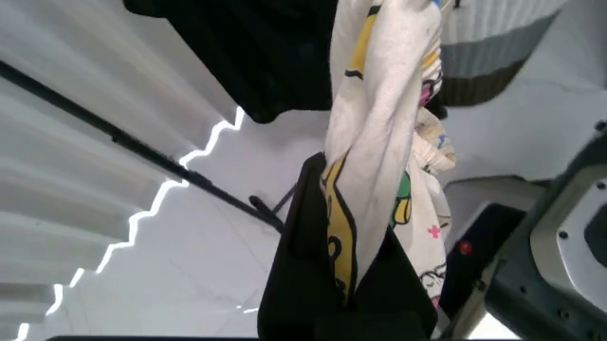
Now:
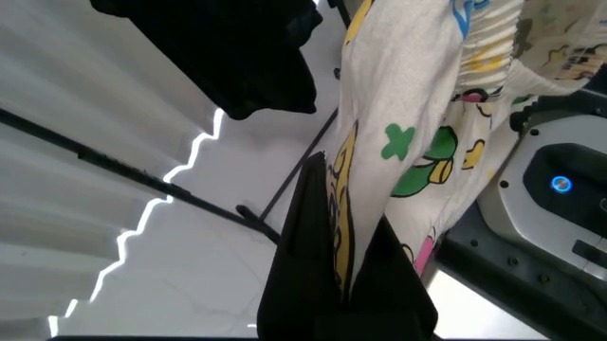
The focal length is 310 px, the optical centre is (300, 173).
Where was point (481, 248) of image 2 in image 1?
[530, 295]
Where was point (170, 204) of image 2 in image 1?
[185, 188]
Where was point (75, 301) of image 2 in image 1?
[81, 271]
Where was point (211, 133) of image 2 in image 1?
[232, 122]
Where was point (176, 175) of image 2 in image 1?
[193, 160]
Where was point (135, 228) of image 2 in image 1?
[148, 209]
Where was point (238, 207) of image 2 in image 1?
[251, 198]
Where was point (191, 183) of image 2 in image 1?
[208, 170]
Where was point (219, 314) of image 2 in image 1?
[223, 304]
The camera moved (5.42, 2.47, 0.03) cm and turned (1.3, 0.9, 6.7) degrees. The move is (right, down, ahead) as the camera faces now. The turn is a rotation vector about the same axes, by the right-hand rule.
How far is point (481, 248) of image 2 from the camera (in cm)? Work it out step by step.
Same point in image 1: (530, 295)
Lens distortion: small
Corrected for the turn = (530, 295) rotated by (-1.3, -0.9, -6.7) degrees = (537, 274)
Shift in x = 537 - 481 = 56 px
Pixels from centre = 537 - 300 = 237 px
Depth = (focal length * move right - pixels from centre * move ahead) / shift = (310 * 5.42 - 237 * 0.03) / 56 = (1680.2 - 7.11) / 56 = 1673.09 / 56 = 29.9 cm
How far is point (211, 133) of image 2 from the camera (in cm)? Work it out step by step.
Same point in image 1: (232, 122)
Lens distortion: small
Corrected for the turn = (232, 122) rotated by (-1.3, -0.9, -6.7) degrees = (222, 138)
Shift in x = 222 - 211 = 11 px
Pixels from centre = 222 - 300 = -78 px
Depth = (focal length * move right - pixels from centre * move ahead) / shift = (310 * 5.42 - (-78) * 0.03) / 11 = (1680.2 - (-2.34)) / 11 = 1682.54 / 11 = 153.0 cm
